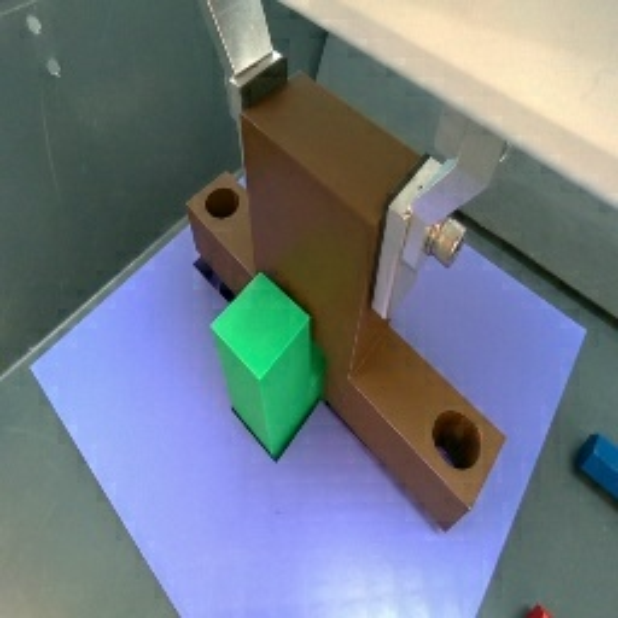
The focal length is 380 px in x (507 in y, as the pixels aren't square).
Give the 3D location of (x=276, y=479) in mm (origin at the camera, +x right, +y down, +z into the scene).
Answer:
(-12, 62, 182)

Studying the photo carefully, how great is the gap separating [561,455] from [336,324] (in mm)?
196

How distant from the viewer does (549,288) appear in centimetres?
30.7

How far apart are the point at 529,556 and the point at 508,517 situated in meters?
0.064

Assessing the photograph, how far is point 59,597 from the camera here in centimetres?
20.2

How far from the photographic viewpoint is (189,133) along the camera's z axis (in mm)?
321

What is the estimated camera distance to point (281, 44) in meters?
0.356

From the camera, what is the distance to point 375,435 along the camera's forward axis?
6.60 inches

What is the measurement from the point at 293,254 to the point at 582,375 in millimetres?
248

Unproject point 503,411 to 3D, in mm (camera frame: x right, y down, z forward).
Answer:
(107, 41, 198)

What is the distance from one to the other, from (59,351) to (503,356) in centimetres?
25.2

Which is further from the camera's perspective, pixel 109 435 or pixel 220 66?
pixel 220 66

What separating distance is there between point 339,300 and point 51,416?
0.220 meters

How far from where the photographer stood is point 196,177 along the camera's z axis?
0.339 meters

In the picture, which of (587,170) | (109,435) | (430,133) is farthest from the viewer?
(430,133)

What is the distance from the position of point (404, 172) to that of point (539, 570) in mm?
202

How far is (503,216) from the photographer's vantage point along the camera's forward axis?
0.319 m

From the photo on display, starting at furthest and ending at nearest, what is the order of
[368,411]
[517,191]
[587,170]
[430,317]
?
[517,191]
[430,317]
[368,411]
[587,170]

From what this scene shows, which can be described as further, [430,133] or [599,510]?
[430,133]

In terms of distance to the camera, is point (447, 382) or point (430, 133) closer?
point (447, 382)

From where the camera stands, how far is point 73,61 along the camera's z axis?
0.805 ft

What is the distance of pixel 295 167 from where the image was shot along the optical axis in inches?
4.66

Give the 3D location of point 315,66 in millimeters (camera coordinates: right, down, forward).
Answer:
(14, -193, 397)
